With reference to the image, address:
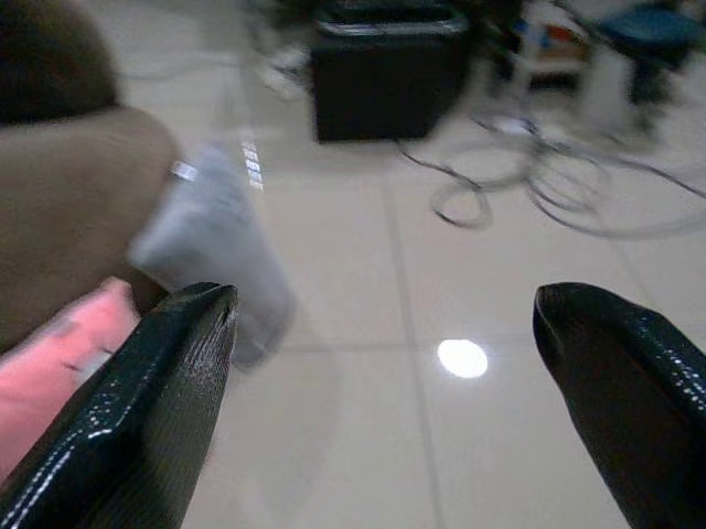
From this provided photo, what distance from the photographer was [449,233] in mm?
1154

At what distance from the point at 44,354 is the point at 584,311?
58.4 cm

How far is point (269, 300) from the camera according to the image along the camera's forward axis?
2.751ft

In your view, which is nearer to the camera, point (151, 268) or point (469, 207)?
point (151, 268)

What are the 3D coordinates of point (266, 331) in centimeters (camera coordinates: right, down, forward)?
(-16.0, 13.4, 85.7)

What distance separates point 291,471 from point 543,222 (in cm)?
86.6

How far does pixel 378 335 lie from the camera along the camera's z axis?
37.22 inches

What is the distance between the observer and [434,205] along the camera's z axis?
122.7 centimetres

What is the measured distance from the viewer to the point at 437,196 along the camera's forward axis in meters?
1.253

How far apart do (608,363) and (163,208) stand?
0.727m

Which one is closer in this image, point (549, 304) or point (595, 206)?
point (549, 304)

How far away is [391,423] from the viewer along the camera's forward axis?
823mm

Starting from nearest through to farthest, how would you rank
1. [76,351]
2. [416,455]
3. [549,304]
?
[549,304] < [76,351] < [416,455]

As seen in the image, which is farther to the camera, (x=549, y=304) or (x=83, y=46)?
(x=83, y=46)

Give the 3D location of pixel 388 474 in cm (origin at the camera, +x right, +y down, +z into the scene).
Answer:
(6.7, 36.5, 76.5)

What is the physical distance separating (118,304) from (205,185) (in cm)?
22.8

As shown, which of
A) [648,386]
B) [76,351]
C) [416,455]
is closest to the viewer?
[648,386]

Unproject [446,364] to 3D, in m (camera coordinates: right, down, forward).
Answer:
(0.193, 0.207, 0.899)

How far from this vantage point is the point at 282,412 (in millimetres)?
840

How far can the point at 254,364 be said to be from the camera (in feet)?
2.874

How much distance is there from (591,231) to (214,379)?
1.250 meters

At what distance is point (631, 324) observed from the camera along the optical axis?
74 mm

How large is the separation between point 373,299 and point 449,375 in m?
0.236
